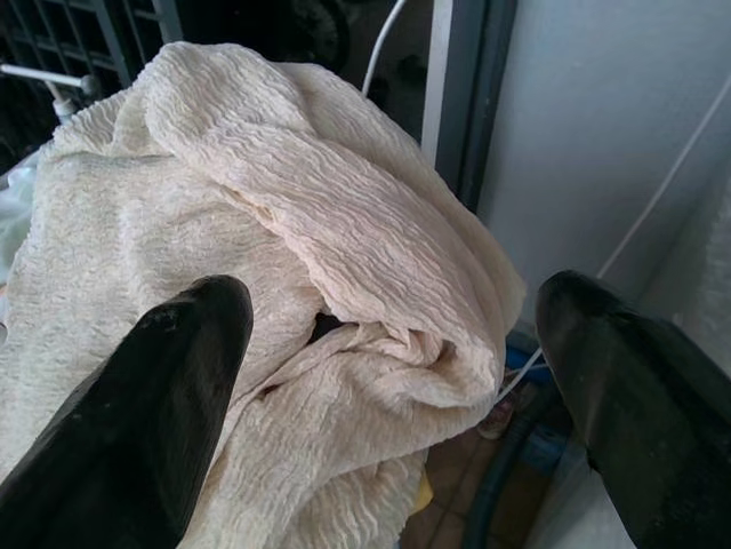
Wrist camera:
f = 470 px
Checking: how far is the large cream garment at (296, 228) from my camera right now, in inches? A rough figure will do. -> 7
